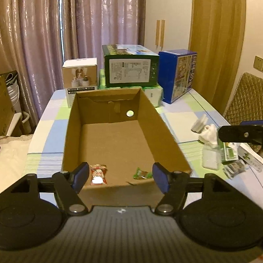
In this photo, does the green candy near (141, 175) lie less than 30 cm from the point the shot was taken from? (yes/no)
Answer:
No.
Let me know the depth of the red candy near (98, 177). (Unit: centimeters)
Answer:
35.0 cm.
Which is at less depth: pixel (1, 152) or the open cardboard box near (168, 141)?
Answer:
The open cardboard box near (168, 141).
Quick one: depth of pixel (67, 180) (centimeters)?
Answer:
9.1 cm.
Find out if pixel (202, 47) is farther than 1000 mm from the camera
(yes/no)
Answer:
No.
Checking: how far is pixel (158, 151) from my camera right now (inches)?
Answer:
14.8 in.
